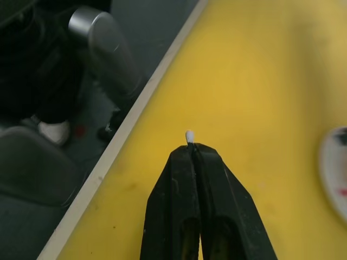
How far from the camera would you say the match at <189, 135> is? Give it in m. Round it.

0.11 m

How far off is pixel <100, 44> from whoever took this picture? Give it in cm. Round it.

34 cm

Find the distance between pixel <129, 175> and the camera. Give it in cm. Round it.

16 cm

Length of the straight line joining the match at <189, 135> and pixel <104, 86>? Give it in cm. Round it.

35 cm

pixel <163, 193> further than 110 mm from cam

Nope

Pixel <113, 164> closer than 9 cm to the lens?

Nope

